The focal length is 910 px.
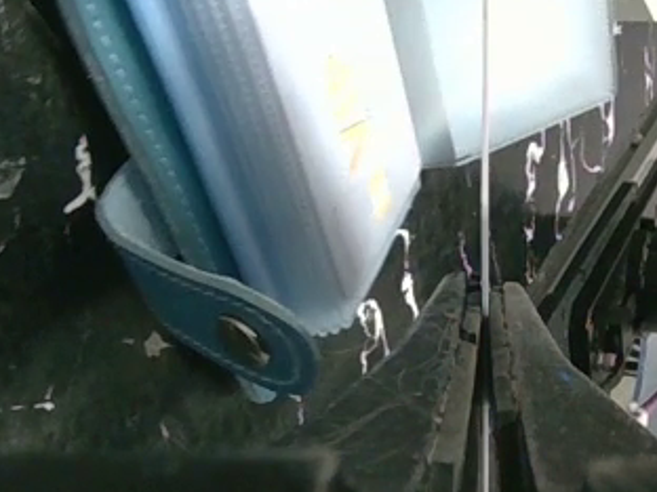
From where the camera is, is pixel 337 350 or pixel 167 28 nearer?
pixel 167 28

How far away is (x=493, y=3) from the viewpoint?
22.1cm

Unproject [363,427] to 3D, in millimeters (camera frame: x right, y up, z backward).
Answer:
(4, -17, -85)

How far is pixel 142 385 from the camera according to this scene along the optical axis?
0.18 meters

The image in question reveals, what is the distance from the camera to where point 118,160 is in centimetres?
16.7

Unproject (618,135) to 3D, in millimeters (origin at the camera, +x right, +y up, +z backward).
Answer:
(155, 59, -468)

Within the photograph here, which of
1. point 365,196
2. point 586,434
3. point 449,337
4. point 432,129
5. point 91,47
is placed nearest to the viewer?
point 586,434

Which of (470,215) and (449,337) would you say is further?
(470,215)

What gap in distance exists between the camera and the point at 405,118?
0.738ft

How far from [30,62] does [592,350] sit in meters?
0.35

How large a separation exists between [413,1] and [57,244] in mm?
102

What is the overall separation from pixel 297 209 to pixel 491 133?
0.08m

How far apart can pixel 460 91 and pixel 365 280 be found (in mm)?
59

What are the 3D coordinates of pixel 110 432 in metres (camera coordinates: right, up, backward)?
(-0.037, -0.033, -0.173)

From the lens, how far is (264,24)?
0.548 ft

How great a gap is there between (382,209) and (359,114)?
0.03 m

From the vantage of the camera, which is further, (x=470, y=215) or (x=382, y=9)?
(x=470, y=215)

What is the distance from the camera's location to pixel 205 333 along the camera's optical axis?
0.521 ft

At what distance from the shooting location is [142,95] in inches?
6.23

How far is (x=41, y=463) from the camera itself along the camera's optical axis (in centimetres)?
3.7

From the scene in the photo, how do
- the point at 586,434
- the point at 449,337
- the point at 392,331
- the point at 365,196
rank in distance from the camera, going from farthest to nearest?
the point at 392,331 → the point at 365,196 → the point at 449,337 → the point at 586,434

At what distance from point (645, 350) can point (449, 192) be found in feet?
0.95

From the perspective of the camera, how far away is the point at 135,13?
151 millimetres
